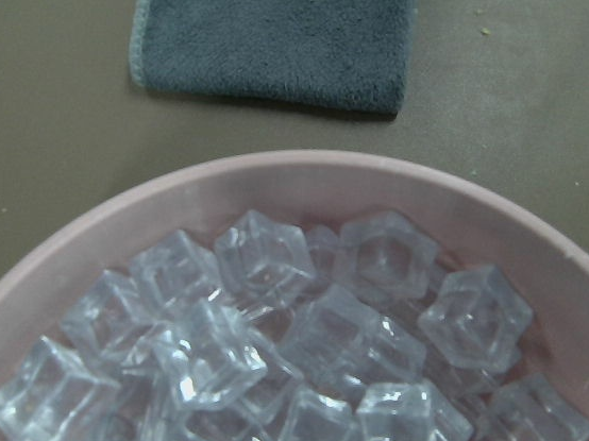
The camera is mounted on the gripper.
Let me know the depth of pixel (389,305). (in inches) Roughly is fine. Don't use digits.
Six inches.
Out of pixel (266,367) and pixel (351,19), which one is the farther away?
Pixel (351,19).
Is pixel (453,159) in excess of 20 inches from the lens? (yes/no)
No.
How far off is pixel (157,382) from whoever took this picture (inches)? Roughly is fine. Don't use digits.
Six inches.
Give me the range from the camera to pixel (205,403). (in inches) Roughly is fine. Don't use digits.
Six inches.
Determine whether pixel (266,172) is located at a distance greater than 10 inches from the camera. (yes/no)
No.
